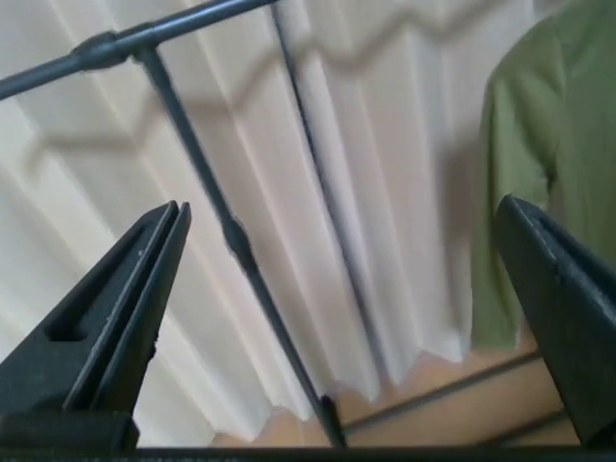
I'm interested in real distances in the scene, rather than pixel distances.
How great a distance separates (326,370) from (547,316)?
45.13 inches

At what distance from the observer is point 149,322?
0.120 m

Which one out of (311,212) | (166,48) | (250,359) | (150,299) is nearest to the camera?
(150,299)

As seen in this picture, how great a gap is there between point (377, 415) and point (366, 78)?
0.907 m

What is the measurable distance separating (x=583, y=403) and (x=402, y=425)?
3.773 feet

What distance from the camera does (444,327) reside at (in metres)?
1.122

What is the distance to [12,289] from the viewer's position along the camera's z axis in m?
0.745

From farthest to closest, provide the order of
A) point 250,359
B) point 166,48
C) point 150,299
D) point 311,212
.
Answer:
point 250,359
point 311,212
point 166,48
point 150,299

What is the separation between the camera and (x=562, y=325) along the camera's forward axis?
0.117 meters

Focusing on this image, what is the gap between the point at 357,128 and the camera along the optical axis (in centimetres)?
73.6

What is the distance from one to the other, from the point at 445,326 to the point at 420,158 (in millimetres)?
539

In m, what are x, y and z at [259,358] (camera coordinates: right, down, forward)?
(-0.126, 0.328, 1.080)

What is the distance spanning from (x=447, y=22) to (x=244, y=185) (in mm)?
433

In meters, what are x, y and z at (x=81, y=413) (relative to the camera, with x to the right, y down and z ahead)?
(-0.045, 0.037, 0.083)

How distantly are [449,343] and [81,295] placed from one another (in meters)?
1.172

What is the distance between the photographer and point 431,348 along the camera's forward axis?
120.6 centimetres

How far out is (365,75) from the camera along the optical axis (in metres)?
0.701

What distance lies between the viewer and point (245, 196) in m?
0.789

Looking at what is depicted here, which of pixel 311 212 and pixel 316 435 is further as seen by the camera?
pixel 316 435

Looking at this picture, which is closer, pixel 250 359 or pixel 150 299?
pixel 150 299

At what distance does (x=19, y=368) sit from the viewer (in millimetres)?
91

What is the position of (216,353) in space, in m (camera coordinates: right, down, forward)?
(-0.218, 0.289, 0.989)

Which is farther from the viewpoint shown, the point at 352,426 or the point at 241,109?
the point at 352,426
